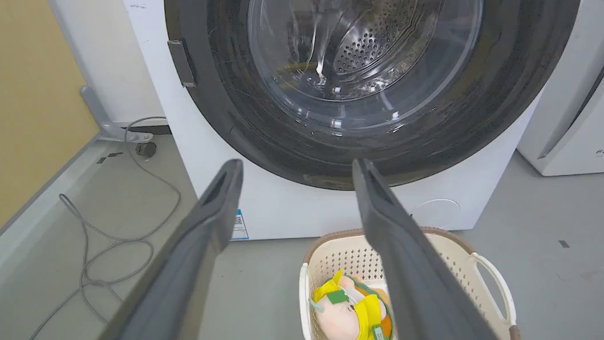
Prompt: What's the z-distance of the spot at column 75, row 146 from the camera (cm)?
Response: Approximately 89.7 cm.

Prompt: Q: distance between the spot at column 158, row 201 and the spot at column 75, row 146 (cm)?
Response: Approximately 37.0 cm.

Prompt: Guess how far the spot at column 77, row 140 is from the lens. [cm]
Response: Approximately 89.9 cm.

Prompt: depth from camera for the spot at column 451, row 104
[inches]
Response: Approximately 15.7 in.

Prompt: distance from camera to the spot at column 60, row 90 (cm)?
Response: Approximately 82.1 cm.

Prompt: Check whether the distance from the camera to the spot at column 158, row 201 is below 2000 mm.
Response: Yes.

